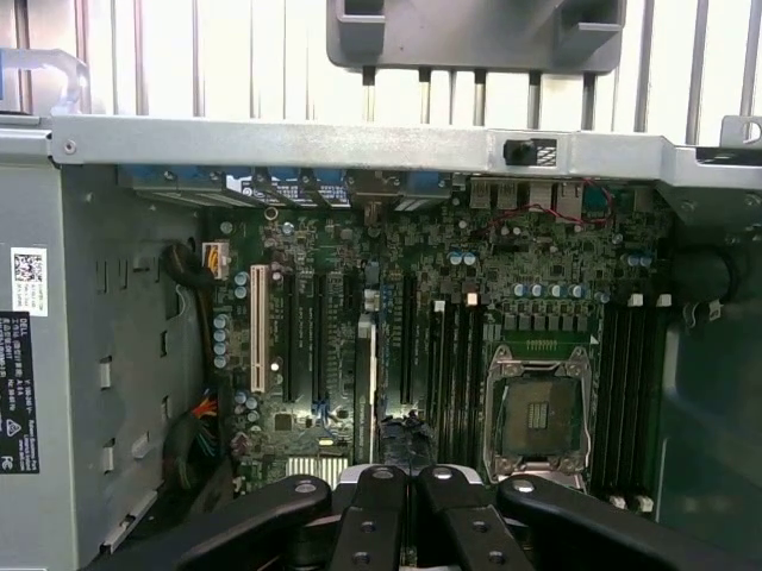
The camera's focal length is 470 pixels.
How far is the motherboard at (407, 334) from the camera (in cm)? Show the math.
Physical size ≈ 27.3 cm
Edges: (215, 337), (604, 331)
Size in pixels = sqrt((604 - 215)^2 + (337 - 331)^2) = 389 px
Distance from the camera = focal length * physical size / size in pixels = 470 * 27.3 / 389 = 33.0 cm
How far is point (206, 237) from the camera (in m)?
0.320
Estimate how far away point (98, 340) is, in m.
0.199
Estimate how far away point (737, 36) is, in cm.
34.0
